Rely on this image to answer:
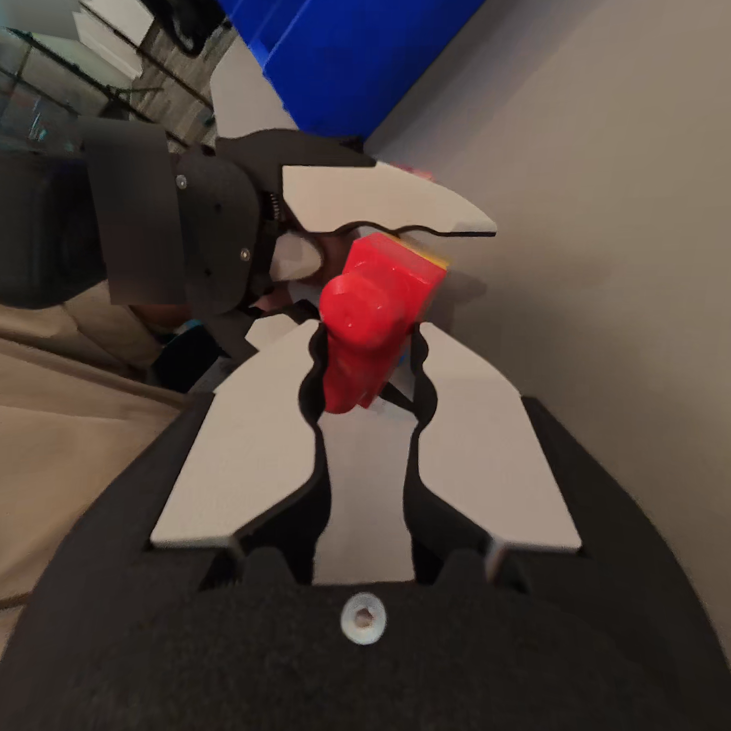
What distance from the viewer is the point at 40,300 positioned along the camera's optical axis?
0.12 meters

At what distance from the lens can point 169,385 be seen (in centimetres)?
51.0

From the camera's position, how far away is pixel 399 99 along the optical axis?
308mm

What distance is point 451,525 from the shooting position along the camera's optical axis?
0.223 ft

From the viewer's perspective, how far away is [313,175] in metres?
0.16

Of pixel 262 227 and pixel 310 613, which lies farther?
pixel 262 227

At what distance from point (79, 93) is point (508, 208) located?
4940 mm

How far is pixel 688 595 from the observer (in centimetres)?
5.6

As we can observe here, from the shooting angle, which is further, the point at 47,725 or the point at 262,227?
the point at 262,227

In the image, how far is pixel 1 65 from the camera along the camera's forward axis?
330.4 cm

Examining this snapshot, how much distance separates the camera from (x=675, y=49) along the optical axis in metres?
0.19

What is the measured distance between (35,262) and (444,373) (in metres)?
0.12

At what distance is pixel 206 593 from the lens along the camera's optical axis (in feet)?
0.17

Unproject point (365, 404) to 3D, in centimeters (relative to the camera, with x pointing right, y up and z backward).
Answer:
(0.0, -1.5, -15.4)

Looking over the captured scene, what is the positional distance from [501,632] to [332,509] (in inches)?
8.91

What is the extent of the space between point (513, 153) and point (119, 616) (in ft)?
0.91

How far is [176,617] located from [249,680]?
0.042 ft

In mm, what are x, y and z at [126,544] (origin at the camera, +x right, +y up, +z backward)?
(-38, -29, -62)

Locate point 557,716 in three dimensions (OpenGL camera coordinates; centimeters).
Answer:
(2.1, -3.8, -4.2)
